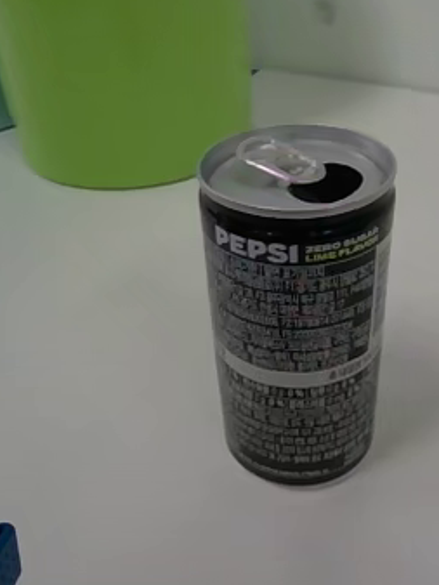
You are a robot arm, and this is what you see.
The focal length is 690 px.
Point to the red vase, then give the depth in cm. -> no red vase visible
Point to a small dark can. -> (297, 313)
